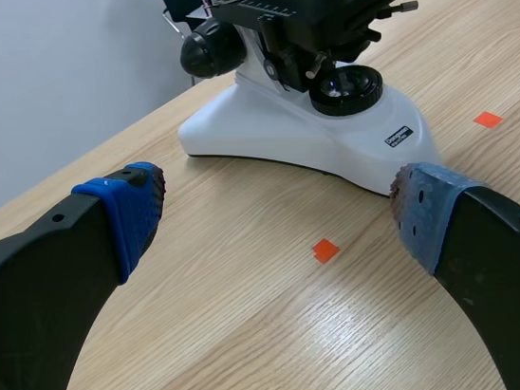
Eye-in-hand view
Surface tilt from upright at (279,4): 88°
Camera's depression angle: 45°
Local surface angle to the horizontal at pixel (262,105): 25°
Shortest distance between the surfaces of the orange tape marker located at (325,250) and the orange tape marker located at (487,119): 19.9 centimetres
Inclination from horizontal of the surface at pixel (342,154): 84°
